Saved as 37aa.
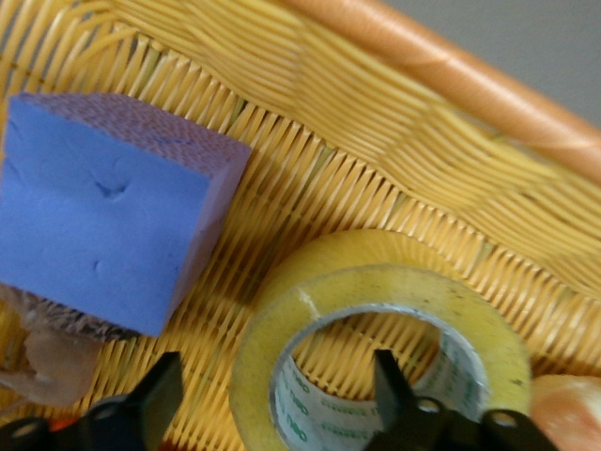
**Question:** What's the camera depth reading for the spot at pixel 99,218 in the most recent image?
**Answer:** 4.2in or so.

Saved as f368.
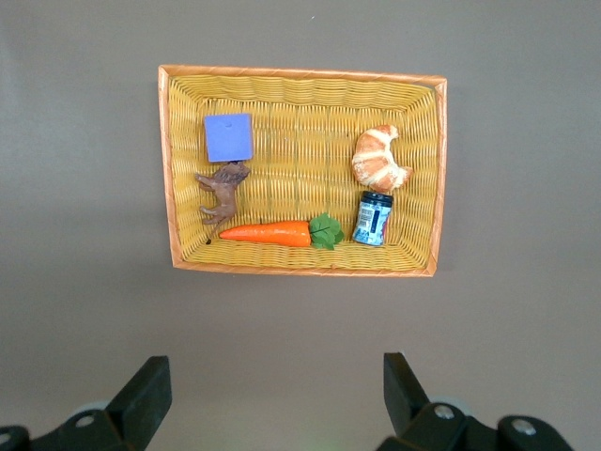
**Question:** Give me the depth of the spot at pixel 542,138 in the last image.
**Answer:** Close to 22.2in.

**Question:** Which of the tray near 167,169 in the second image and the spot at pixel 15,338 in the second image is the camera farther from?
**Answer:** The spot at pixel 15,338 in the second image is farther.

